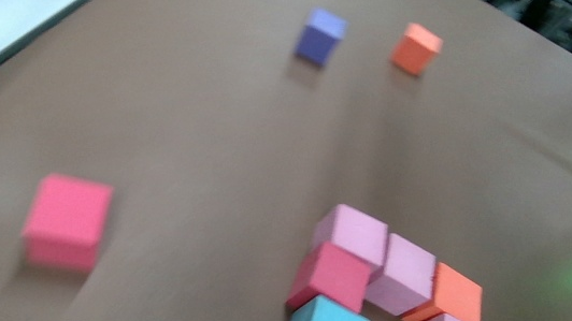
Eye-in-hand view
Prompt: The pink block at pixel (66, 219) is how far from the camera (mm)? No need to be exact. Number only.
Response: 367

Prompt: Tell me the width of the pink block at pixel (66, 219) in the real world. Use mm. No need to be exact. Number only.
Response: 63

